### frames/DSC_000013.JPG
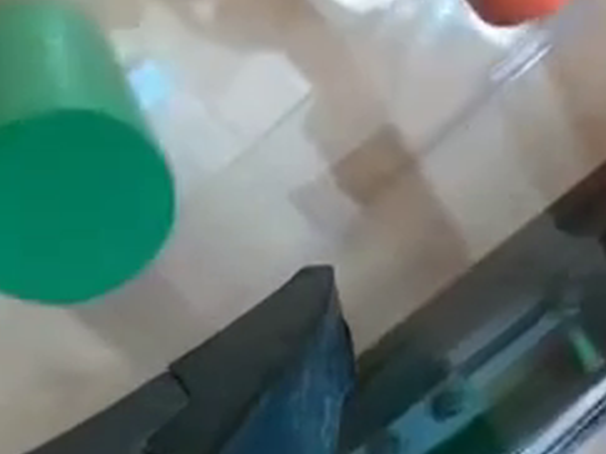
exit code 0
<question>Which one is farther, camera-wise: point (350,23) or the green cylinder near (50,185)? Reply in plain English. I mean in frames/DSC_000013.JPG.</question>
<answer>Comparing the green cylinder near (50,185) and point (350,23), the more distant object is point (350,23).</answer>
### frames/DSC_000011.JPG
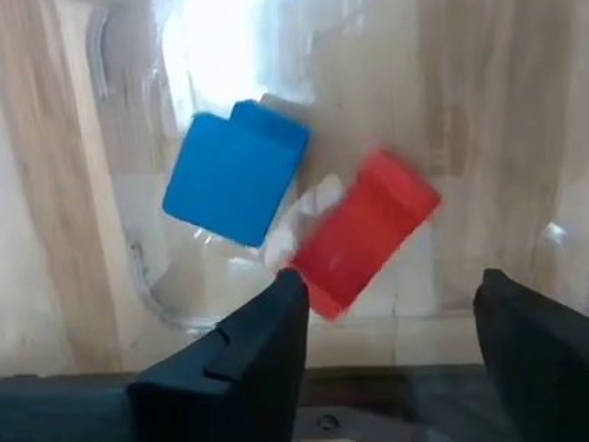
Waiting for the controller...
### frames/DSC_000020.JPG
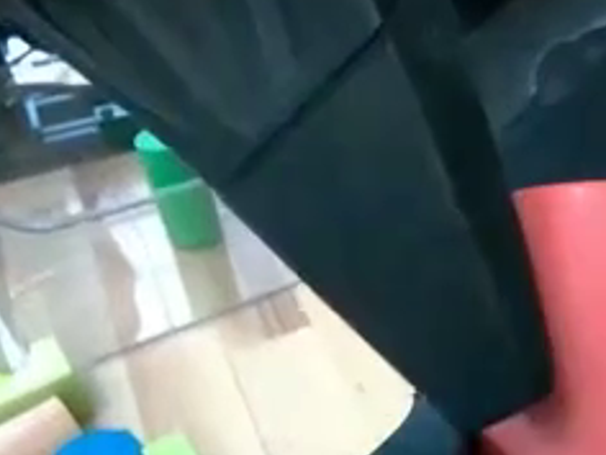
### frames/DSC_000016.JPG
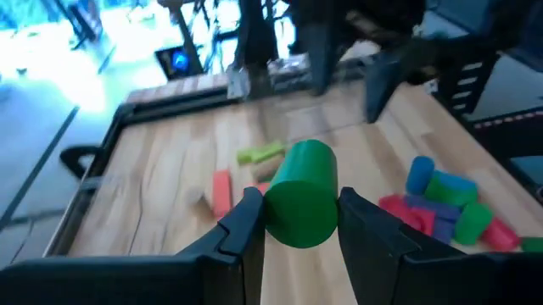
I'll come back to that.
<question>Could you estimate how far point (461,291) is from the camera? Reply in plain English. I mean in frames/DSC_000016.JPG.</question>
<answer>From the lens, point (461,291) is about 1.7 inches away.</answer>
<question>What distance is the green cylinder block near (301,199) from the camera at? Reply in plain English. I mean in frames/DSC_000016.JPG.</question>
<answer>The depth of the green cylinder block near (301,199) is 3.9 inches.</answer>
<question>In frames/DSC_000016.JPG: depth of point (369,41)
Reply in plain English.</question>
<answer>Point (369,41) lies at roughly 9.5 inches from the camera.</answer>
